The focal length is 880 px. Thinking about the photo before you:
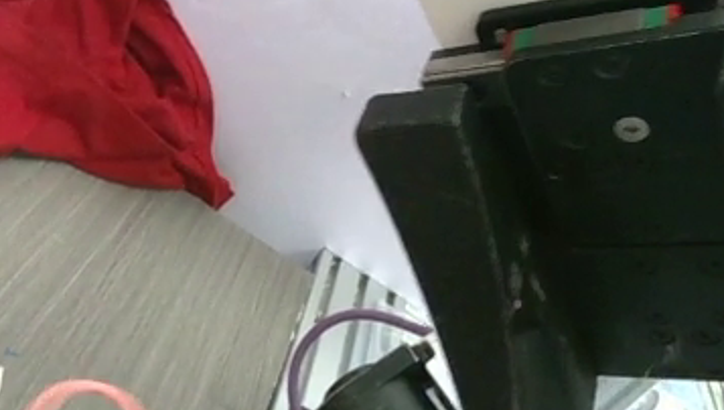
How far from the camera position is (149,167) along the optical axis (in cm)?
46.6

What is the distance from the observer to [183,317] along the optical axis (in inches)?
17.30

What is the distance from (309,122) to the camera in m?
0.51

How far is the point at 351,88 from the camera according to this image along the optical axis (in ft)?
1.63

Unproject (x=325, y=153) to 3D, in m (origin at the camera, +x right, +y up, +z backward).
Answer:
(-0.021, 0.029, -0.519)

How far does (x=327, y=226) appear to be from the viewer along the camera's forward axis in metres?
0.54

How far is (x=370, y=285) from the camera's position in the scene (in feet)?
1.74

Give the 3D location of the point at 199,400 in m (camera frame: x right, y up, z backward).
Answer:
(-0.079, -0.096, -0.423)

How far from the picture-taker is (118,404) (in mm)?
399

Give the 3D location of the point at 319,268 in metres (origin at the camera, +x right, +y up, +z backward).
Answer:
(-0.024, -0.037, -0.503)

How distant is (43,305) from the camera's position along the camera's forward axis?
1.315 ft

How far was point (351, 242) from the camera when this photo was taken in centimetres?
53.5
